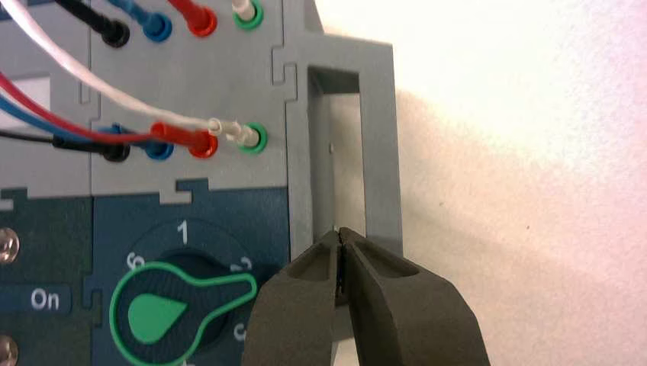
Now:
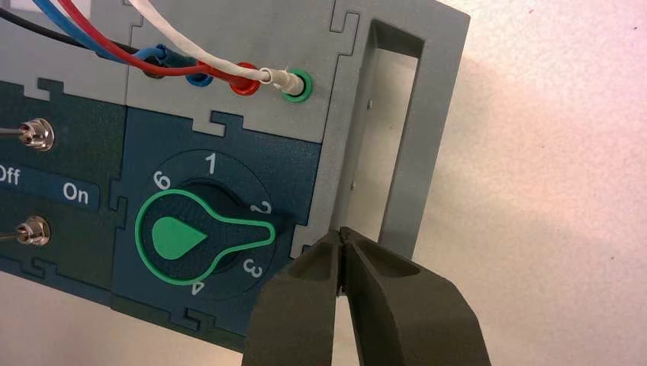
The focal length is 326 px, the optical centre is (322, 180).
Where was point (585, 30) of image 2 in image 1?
[476, 228]
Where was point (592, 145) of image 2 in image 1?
[493, 331]
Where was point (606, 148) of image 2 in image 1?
[505, 335]
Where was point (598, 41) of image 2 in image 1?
[487, 238]
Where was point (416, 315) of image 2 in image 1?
on the gripper
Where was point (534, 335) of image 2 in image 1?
out of view
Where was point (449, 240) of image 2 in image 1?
out of view
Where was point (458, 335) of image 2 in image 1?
on the gripper
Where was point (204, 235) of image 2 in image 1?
moved
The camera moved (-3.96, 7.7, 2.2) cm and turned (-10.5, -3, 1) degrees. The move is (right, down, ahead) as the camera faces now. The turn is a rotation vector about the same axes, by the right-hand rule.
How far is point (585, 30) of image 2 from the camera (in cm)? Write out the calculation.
Same point in image 1: (476, 228)
Lens distortion: small
Without the rotation = (476, 228) rotated by (10.5, 3, -1) degrees = (496, 165)
Shift in y = 165 - 30 = 135 px
Pixels from centre = 165 - 180 = -15 px
Depth = (focal length * move down - pixels from centre * move ahead) / shift = (326 * 7.7 - (-15) * 2.2) / 135 = (2510.2 - (-33)) / 135 = 2543.2 / 135 = 18.8 cm
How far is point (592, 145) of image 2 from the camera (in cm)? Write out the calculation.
Same point in image 1: (493, 331)
Lens distortion: small
Without the rotation = (493, 331) rotated by (10.5, 3, -1) degrees = (506, 264)
Shift in y = 264 - 145 = 119 px
Pixels from centre = 264 - 180 = 84 px
Depth = (focal length * move down - pixels from centre * move ahead) / shift = (326 * 7.7 - 84 * 2.2) / 119 = (2510.2 - 184.8) / 119 = 2325.4 / 119 = 19.5 cm
